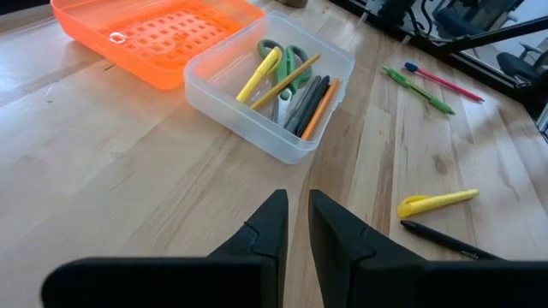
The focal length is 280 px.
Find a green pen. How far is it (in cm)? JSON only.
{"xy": [396, 76], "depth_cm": 47.3}
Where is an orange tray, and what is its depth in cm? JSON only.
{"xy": [149, 34], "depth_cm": 30.4}
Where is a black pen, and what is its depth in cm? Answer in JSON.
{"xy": [415, 228], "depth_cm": 25.3}
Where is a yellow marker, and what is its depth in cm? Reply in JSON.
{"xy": [419, 204], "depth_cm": 27.0}
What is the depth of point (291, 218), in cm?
22.0
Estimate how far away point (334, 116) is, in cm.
33.5
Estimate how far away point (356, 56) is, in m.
0.48
